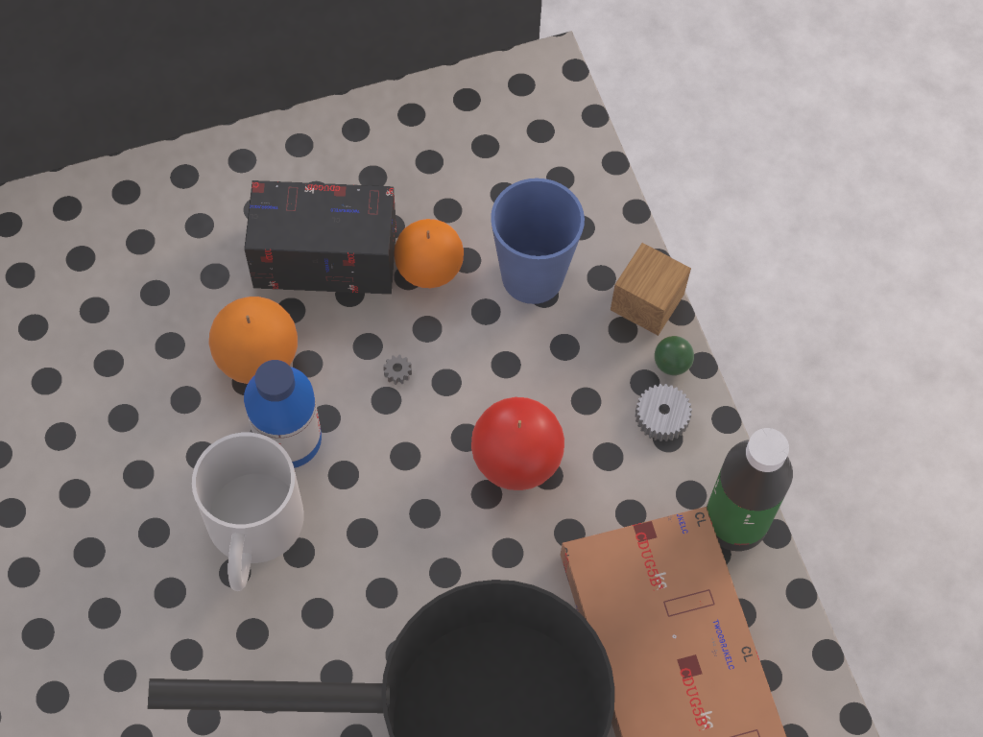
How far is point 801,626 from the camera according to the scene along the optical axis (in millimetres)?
1338

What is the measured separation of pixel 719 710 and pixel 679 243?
49.18 inches

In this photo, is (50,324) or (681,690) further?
(50,324)

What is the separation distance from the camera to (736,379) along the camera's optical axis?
2348 millimetres

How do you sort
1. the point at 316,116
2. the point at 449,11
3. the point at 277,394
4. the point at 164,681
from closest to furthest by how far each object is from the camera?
the point at 164,681
the point at 277,394
the point at 316,116
the point at 449,11

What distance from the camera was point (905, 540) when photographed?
2.251 meters

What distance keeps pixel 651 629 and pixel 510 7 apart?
699 millimetres

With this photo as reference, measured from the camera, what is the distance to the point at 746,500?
1.264 metres

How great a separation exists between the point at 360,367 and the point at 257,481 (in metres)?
0.134

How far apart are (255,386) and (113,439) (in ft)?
0.544

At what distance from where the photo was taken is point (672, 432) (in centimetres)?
139.1

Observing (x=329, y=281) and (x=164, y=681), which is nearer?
(x=164, y=681)

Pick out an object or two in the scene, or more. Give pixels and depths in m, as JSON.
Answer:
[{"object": "cube", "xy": [650, 289], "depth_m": 1.411}, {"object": "ball", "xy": [674, 355], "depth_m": 1.402}]

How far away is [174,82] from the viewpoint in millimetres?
1621

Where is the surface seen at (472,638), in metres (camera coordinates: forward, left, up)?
(1.324, 0.015, -0.214)

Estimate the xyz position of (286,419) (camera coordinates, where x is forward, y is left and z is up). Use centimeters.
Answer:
(130.7, 16.0, -4.0)

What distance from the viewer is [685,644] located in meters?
1.299

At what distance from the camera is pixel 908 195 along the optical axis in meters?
2.482
